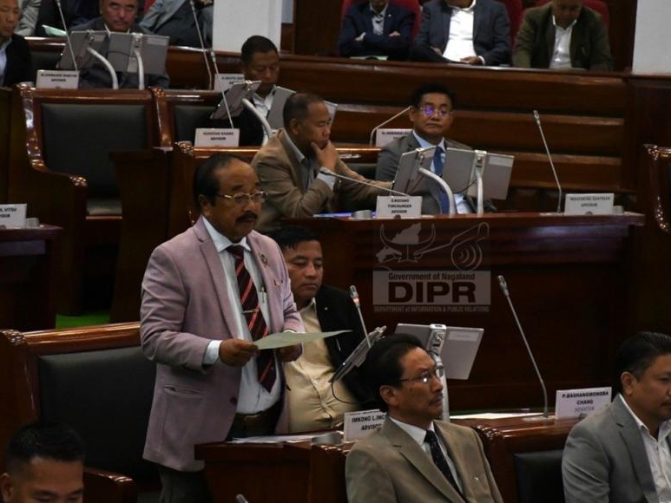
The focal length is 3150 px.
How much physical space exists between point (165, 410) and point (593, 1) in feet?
32.5

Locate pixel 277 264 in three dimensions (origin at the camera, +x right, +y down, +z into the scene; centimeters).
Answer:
(-12, 3, 659)

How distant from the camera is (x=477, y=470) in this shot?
6.05 m

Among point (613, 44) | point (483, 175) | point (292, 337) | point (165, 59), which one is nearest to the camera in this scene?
point (292, 337)

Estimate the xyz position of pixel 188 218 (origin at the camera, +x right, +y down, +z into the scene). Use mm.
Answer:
(-493, -112, 10594)

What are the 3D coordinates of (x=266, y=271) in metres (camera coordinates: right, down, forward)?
(-0.14, 0.04, 6.46)

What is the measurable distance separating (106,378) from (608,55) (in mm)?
8285

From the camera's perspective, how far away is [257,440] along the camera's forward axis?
20.7ft

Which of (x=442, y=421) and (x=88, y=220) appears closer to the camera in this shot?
(x=442, y=421)

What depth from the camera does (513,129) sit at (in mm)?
13961

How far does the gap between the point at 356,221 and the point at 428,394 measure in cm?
297

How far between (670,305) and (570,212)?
1.37m

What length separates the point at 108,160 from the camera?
476 inches

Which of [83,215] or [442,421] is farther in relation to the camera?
[83,215]

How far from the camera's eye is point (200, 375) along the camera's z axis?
6.21m

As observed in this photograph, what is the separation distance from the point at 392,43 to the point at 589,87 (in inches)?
65.0

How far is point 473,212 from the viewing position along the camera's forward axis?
10945 mm

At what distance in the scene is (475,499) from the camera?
5941 mm

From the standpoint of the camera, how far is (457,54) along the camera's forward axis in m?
15.1

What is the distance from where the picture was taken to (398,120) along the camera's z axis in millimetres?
14109

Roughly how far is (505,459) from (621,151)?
7326mm

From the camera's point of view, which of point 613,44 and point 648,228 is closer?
point 648,228

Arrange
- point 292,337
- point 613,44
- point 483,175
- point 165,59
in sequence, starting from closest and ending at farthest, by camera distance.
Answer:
point 292,337
point 483,175
point 165,59
point 613,44
